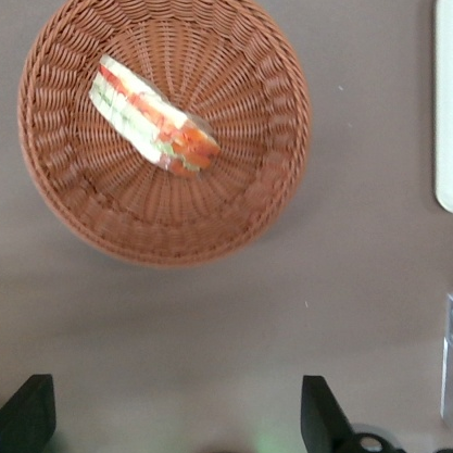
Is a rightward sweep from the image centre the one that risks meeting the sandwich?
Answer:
no
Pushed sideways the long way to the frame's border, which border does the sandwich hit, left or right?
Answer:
right
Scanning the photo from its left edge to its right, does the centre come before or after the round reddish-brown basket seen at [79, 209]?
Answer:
after
